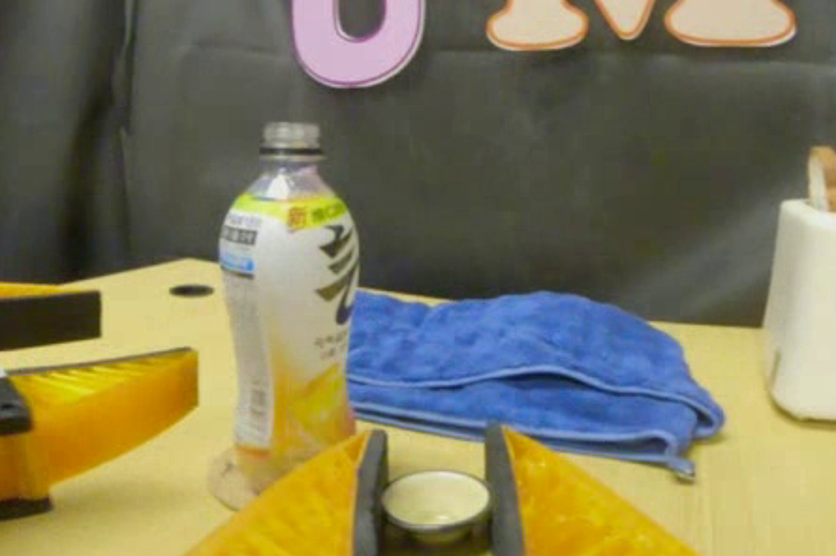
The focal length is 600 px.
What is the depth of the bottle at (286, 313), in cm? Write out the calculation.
True size: about 5.6 cm
Endpoints: (228, 313), (350, 313)
Apparent size = 350 - 228 = 122 px
Distance = focal length * true size / apparent size = 600 * 5.6 / 122 = 27.5 cm
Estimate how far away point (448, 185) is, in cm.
83.0
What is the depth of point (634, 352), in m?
0.444
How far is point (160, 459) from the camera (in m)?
0.307
